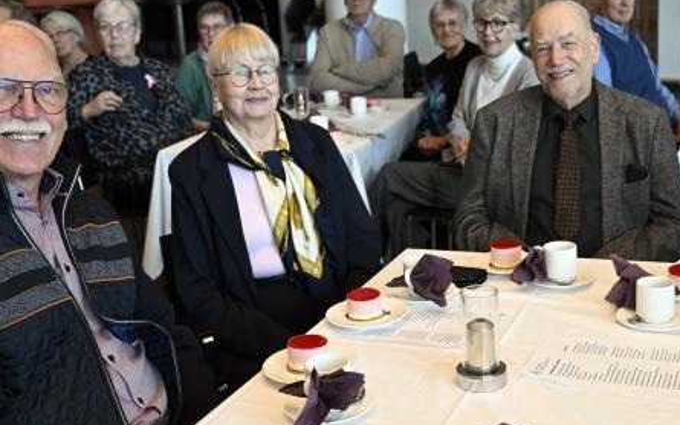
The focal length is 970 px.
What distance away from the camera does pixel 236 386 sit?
8.52ft

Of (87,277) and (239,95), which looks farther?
(239,95)

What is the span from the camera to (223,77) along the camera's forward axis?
283cm

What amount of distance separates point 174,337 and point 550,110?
143 centimetres

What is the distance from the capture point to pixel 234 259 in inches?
108

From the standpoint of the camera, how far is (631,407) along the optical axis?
5.33ft

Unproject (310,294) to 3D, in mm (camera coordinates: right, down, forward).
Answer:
(-82, 236, 2817)

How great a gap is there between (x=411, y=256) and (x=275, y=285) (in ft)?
1.41

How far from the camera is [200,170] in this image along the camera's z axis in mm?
2730

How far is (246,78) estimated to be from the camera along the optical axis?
9.22 feet

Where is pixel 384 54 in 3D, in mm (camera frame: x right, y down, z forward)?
(284, -998, 6194)

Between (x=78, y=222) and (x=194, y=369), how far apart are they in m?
0.46

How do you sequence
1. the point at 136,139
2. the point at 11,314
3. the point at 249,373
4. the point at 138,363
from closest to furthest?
the point at 11,314
the point at 138,363
the point at 249,373
the point at 136,139

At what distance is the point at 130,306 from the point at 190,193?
600mm

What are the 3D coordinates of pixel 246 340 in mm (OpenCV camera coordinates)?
(-248, 343, 2635)

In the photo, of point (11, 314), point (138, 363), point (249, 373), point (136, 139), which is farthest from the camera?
point (136, 139)

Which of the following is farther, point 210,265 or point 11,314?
point 210,265

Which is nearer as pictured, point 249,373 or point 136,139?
point 249,373

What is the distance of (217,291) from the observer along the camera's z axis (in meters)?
2.73

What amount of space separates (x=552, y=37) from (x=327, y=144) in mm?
760

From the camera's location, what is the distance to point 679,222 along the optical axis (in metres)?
2.95

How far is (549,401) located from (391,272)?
0.87m

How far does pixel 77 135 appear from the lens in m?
4.88
